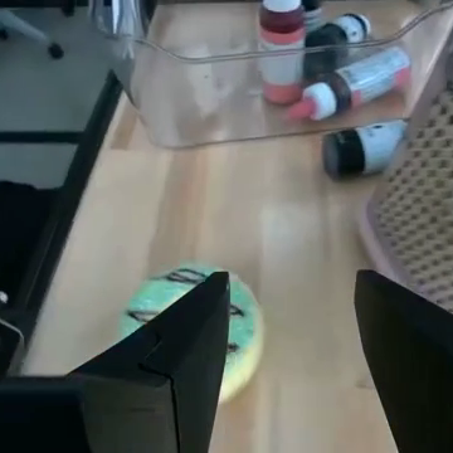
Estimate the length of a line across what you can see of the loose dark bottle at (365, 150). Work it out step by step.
Physical size ≈ 3.6 cm
Edge pixels: (361, 127), (370, 175)
Size in the image = sqrt((370 - 361)^2 + (175 - 127)^2) = 49 px
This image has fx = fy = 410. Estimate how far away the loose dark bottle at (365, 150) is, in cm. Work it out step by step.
Distance = focal length * physical size / size in the image = 410 * 3.6 / 49 = 30.1 cm
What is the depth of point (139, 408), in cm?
4.7
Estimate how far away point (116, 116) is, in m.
0.364
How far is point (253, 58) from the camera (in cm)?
27.2
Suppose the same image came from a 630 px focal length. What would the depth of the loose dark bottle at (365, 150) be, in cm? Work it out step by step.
Distance = focal length * physical size / size in the image = 630 * 3.6 / 49 = 46.3 cm
